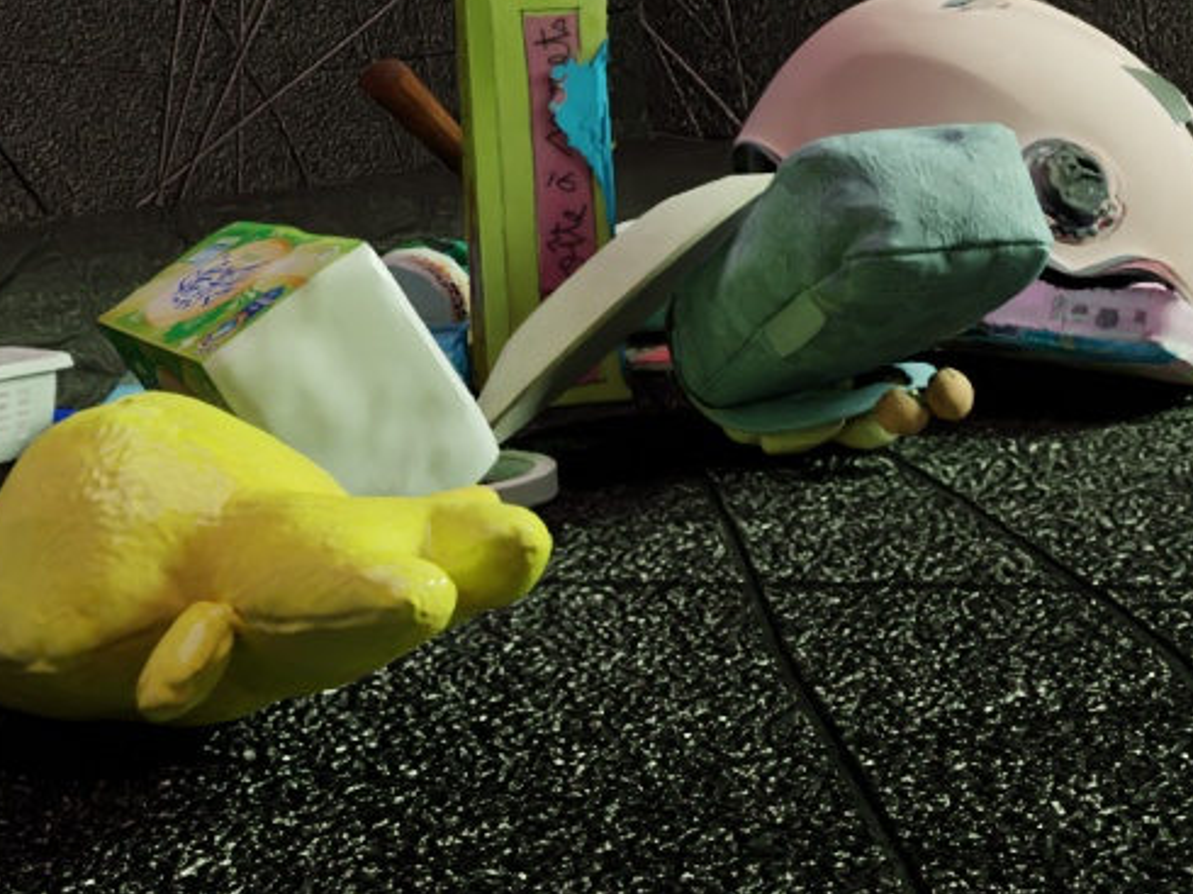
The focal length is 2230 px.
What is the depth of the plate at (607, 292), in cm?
101.6
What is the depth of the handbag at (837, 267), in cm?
94.9
